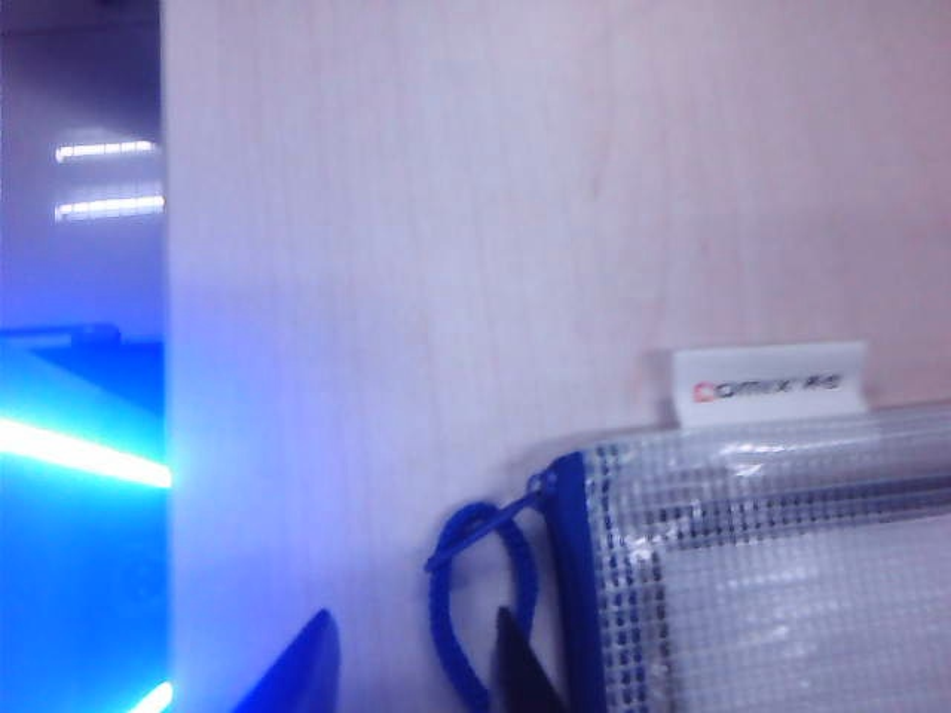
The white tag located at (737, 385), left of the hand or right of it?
right
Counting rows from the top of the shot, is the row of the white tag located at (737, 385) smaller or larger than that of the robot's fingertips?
smaller
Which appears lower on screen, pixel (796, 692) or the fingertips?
pixel (796, 692)
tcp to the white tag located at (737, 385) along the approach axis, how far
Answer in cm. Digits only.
6.0
